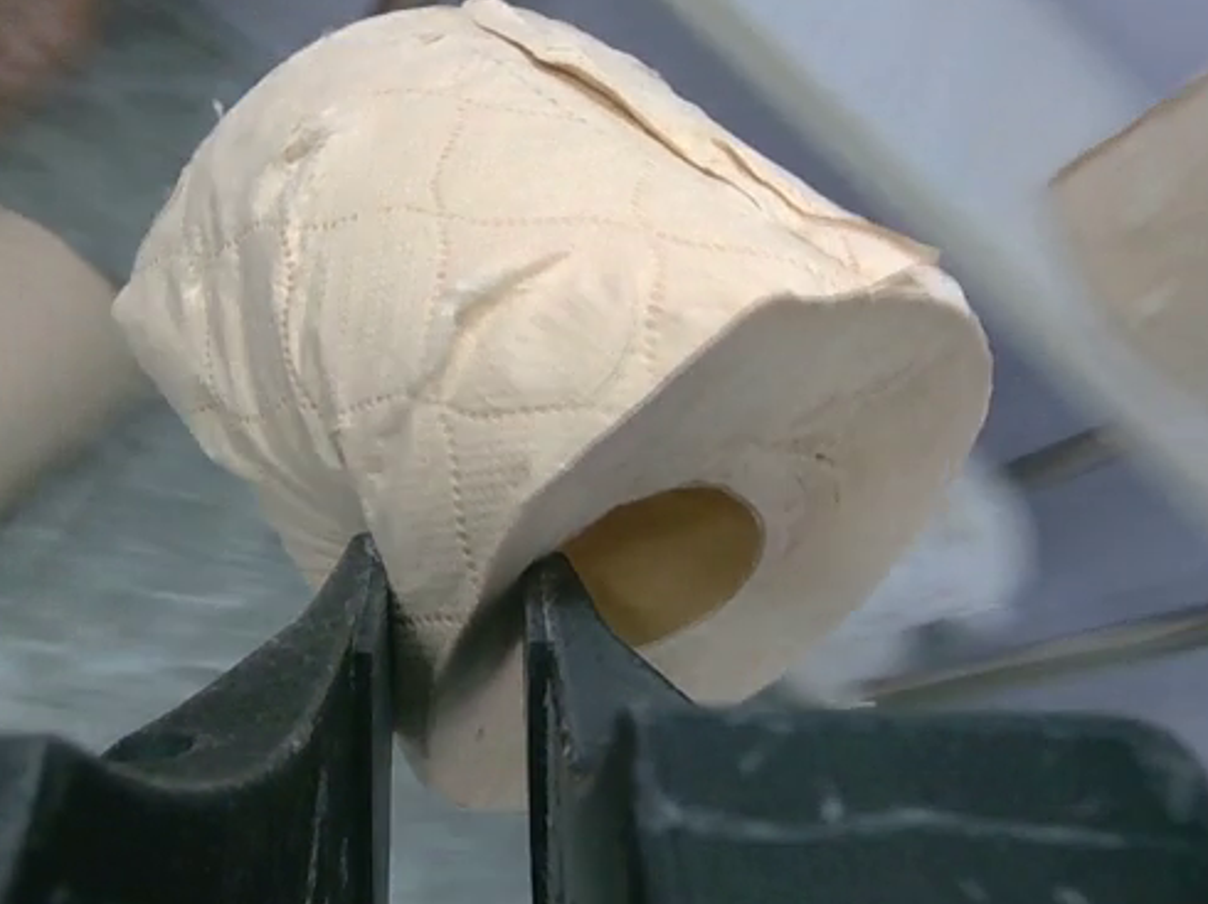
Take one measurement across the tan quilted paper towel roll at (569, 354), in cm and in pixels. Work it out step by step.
Actual size ≈ 13.8 cm
Edges: (348, 28), (783, 670)
Size in the image = √((783 − 348)² + (670 − 28)²) = 775 px
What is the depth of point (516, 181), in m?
0.125
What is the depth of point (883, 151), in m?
0.341
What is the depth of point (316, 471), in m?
0.137
